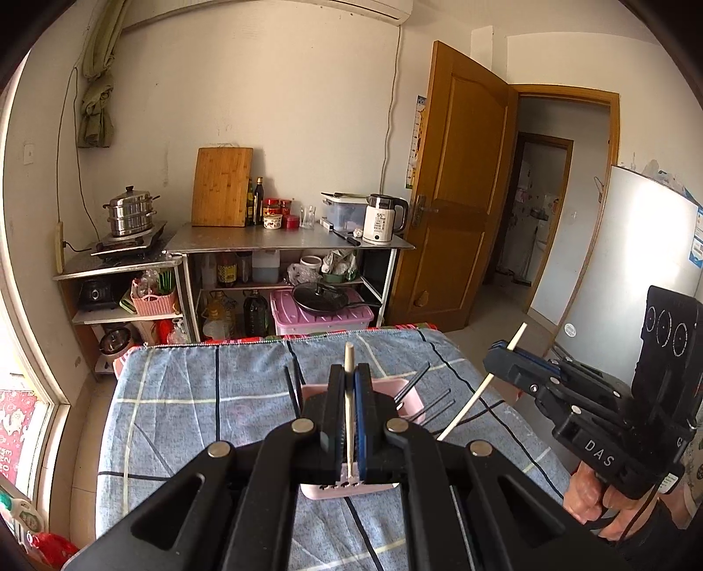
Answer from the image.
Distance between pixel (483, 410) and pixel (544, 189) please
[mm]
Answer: Roughly 3628 mm
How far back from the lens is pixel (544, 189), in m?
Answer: Roughly 2.638 m
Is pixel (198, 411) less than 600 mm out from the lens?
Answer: Yes
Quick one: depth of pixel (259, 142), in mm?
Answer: Roughly 1221 mm
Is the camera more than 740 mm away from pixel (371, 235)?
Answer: Yes
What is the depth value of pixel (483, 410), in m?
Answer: Roughly 0.456 m
